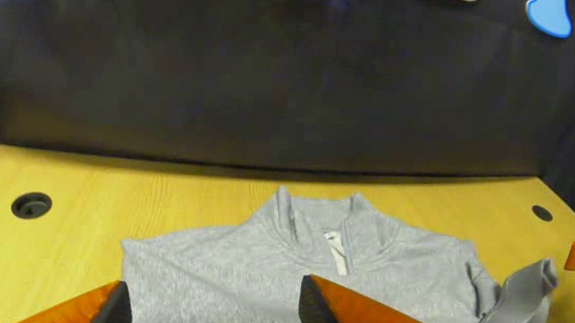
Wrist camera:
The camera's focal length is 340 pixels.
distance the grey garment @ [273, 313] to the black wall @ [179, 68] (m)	0.308
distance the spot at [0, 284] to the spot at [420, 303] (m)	0.426
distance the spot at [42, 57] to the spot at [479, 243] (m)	0.635
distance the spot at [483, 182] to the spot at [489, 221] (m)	0.120
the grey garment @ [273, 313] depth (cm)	28.7
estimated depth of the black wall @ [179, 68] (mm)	351
